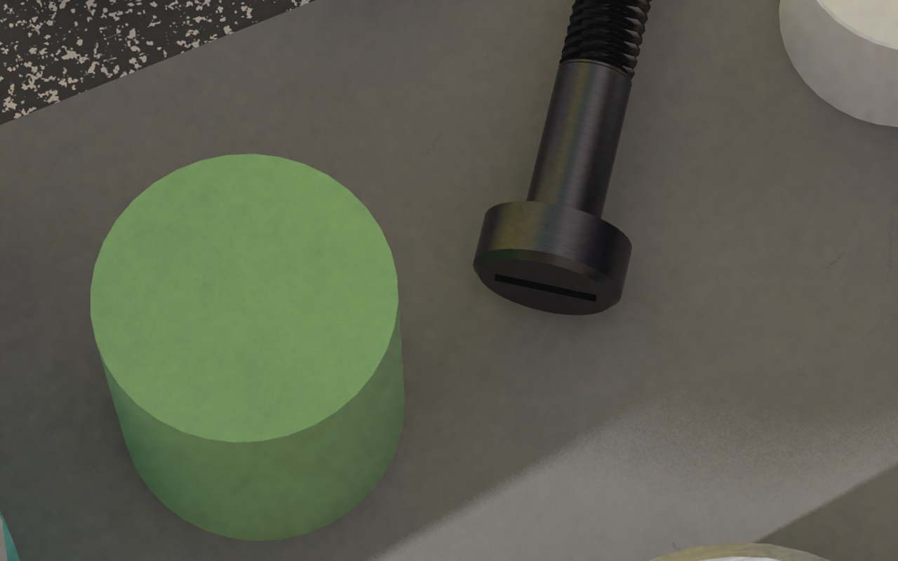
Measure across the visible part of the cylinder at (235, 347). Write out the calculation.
True span ~ 5.6 cm
Edge pixels: (100, 356), (400, 338)
Span in pixels = sqrt((400 - 100)**2 + (356 - 338)**2) = 301 px
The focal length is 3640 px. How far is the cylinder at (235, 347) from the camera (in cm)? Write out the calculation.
Depth = focal length * true span / span in pixels = 3640 * 5.6 / 301 = 67.7 cm
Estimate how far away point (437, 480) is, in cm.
72.9
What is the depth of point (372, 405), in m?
0.685
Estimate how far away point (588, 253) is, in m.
0.715
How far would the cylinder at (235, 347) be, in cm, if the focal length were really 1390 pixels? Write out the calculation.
Depth = focal length * true span / span in pixels = 1390 * 5.6 / 301 = 25.9 cm
